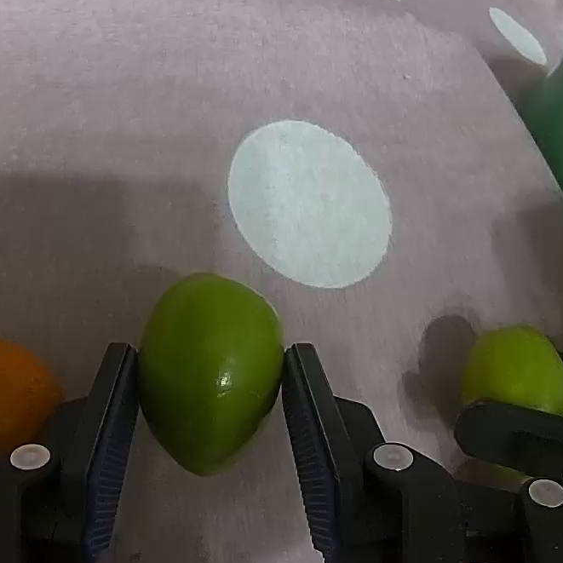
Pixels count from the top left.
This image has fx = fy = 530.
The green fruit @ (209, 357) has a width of 3.3 cm.
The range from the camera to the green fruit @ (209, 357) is 10.6 cm.
